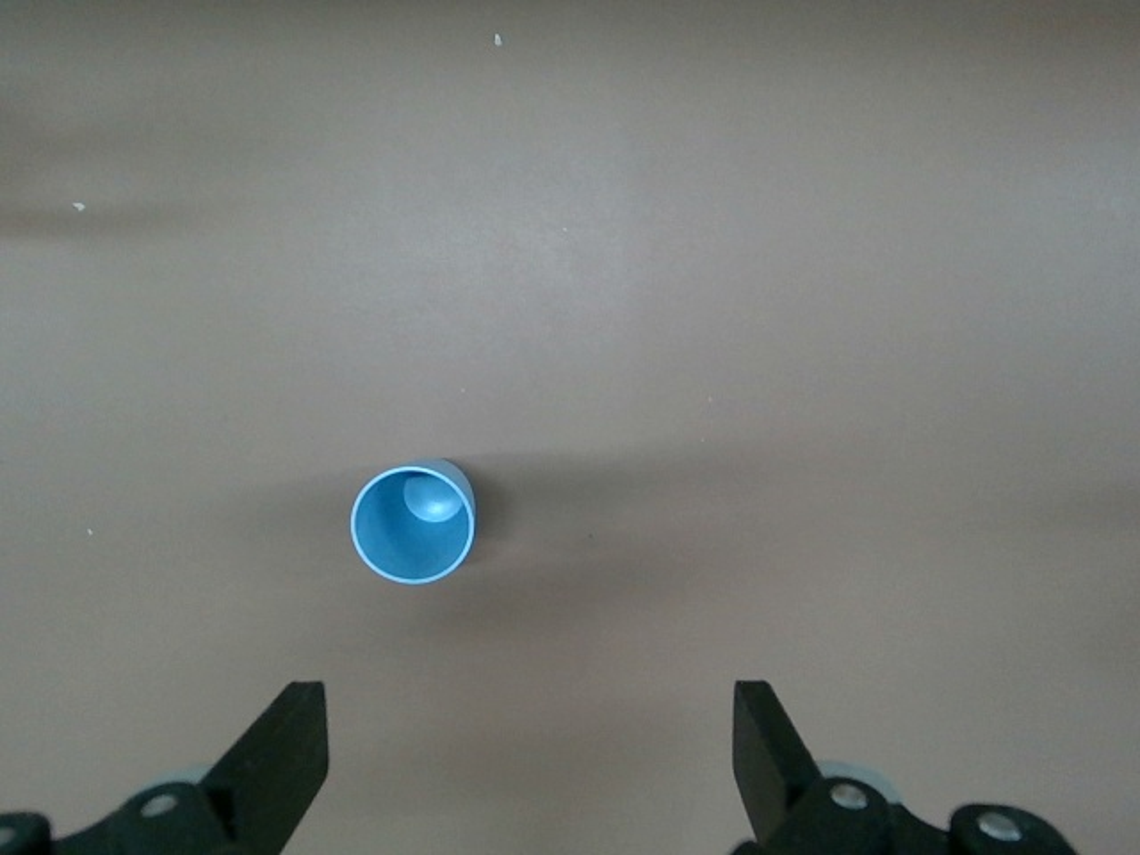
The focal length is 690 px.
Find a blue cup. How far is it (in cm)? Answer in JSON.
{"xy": [414, 515], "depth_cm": 54.4}
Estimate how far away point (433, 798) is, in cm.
59.2
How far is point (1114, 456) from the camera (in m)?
0.583
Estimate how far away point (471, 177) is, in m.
0.514
